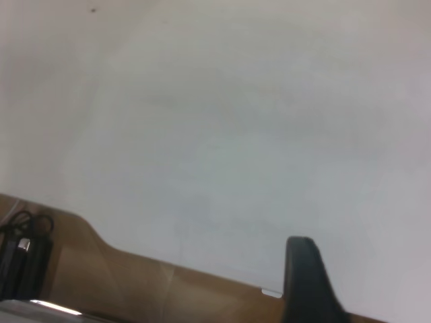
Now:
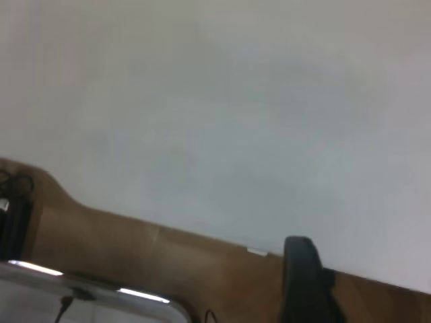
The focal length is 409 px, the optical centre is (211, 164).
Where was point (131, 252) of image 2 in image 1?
[147, 292]
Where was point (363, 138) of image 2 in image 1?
[368, 186]
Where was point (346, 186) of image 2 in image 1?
[353, 231]
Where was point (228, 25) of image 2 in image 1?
[243, 86]
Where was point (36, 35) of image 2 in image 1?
[74, 95]
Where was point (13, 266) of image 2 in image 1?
[34, 305]
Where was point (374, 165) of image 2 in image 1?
[379, 211]
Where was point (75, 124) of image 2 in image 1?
[107, 173]
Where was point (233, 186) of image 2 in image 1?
[248, 230]
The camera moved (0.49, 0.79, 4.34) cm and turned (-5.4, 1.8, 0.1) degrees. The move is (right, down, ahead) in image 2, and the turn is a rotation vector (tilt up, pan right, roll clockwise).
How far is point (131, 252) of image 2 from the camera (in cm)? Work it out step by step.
In image 1: (147, 292)
Lens distortion: small
Corrected for the turn = (147, 292) rotated by (5.4, -1.8, -0.1) degrees = (136, 251)
Disparity in x = 136 - 131 = 5 px, too small to triangulate
Estimated depth ≈ 121.0 cm
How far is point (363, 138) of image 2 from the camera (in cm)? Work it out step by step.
In image 1: (368, 186)
Lens distortion: small
Corrected for the turn = (368, 186) rotated by (5.4, -1.8, -0.1) degrees = (353, 147)
Disparity in x = 353 - 363 = -10 px
Pixels from centre = 353 - 211 = 142 px
Depth = (focal length · move right - pixels from centre · move ahead) / disparity = (409 · 0.49 - 142 · 4.34) / (-10) = (200.41 - 616.28) / (-10) = -415.87 / (-10) = 41.6 cm
